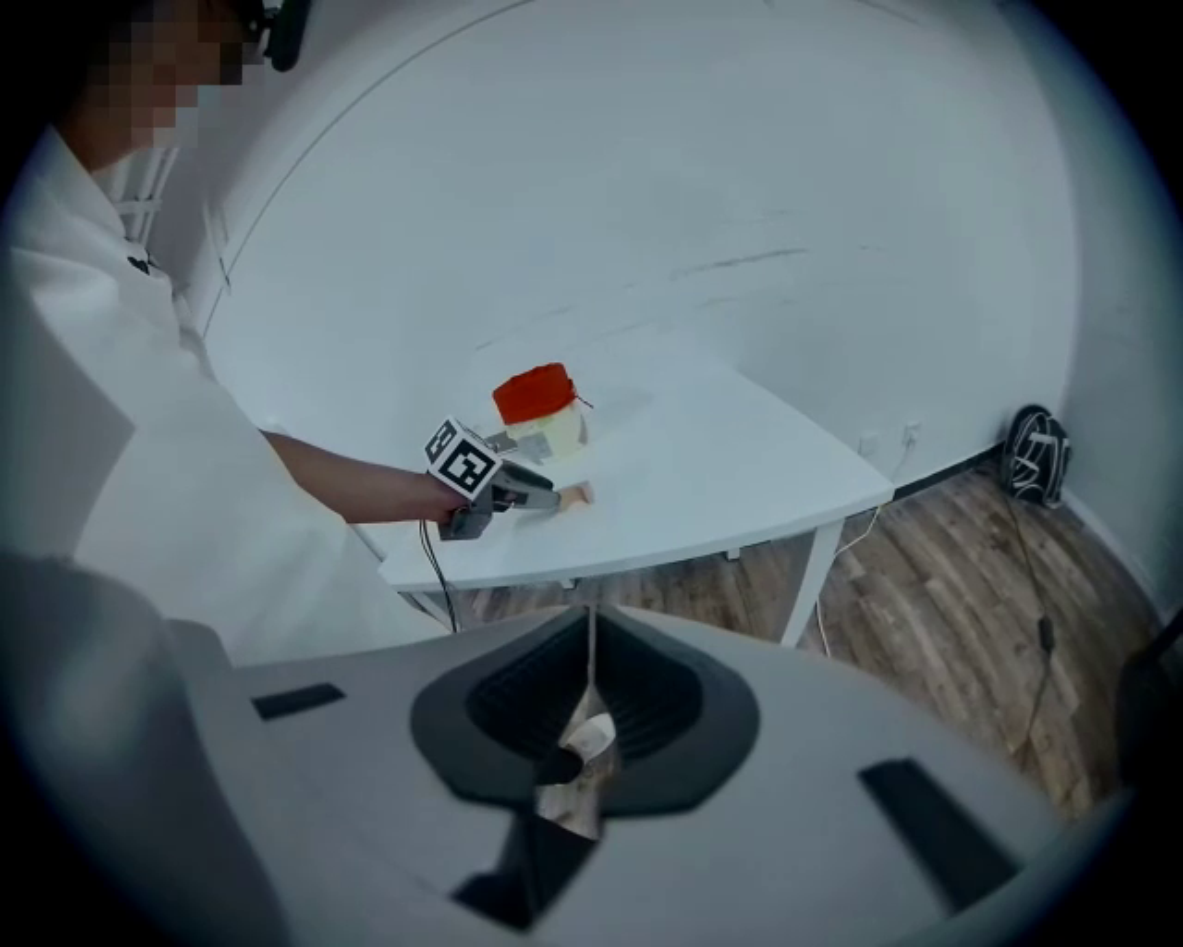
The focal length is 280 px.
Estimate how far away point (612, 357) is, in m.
0.759
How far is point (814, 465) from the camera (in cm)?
33.1
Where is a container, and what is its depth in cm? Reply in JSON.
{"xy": [536, 402], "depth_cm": 56.0}
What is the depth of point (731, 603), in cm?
89.4
